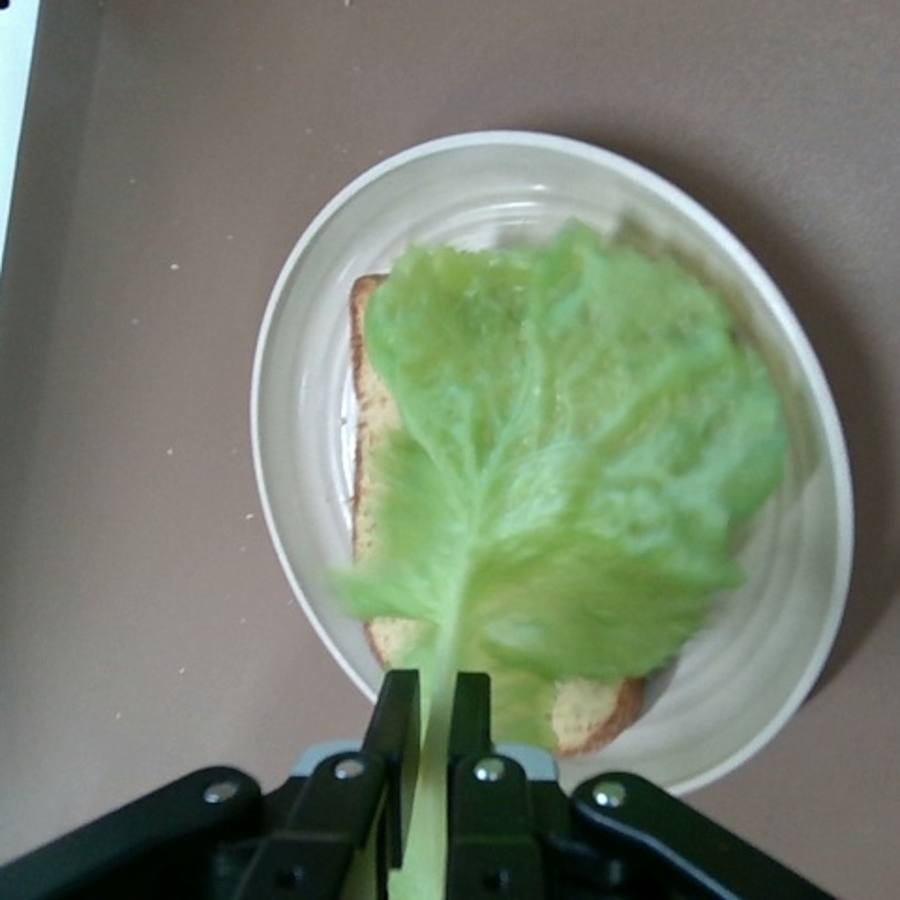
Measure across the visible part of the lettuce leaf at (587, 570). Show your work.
Physical size: about 9.3 cm
Edges: (375, 548), (731, 586)
Size in pixels = sqrt((731 - 375)^2 + (586 - 548)^2) = 358 px
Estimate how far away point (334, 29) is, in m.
0.24
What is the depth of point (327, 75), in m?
0.24
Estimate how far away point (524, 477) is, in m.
0.17
